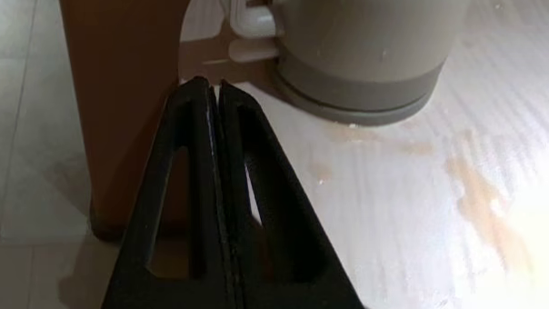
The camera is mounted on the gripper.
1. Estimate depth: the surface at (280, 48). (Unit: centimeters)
Close to 48.0 cm.
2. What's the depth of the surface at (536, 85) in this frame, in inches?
Estimated at 22.1 in.
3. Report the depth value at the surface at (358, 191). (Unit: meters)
The depth is 0.456 m.
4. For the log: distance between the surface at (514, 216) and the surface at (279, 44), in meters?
0.210 m
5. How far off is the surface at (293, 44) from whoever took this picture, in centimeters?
Roughly 46.3 cm from the viewpoint.
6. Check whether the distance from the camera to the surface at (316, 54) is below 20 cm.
No
